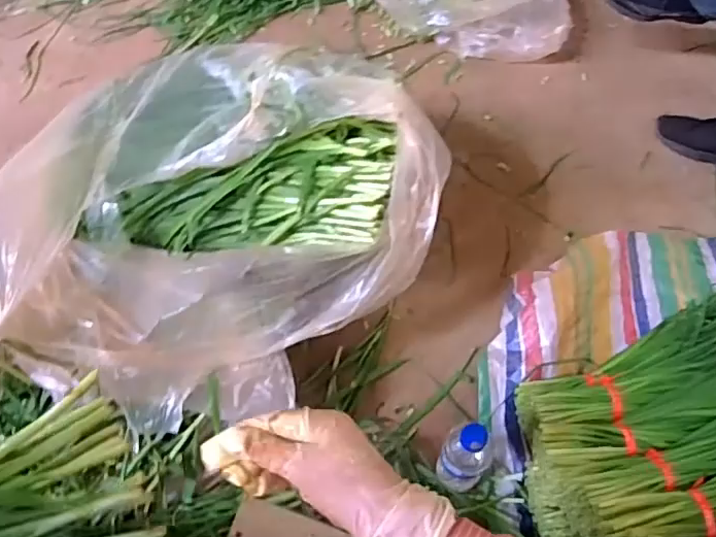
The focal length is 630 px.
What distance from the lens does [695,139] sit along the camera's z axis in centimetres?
111.5

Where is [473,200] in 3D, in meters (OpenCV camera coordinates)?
(0.205, -0.122, 1.114)

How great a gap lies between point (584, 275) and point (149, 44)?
3.582 feet

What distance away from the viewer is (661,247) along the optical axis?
1.025 metres

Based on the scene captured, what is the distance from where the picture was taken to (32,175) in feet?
2.434

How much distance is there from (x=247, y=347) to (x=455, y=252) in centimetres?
44.5

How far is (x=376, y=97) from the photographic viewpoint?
75.5 cm

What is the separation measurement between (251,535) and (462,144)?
78.7 cm

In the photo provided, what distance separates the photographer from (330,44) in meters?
1.368

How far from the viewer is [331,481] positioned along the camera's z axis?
38.0 centimetres

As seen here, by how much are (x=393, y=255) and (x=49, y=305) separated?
0.438 m

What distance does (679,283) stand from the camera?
1.009m

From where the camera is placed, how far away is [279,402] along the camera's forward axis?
29.58 inches

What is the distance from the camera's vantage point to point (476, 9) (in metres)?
1.225

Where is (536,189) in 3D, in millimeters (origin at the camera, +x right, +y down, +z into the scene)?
(327, -147, 1127)

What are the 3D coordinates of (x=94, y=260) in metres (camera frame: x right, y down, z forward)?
(-0.364, -0.011, 0.820)
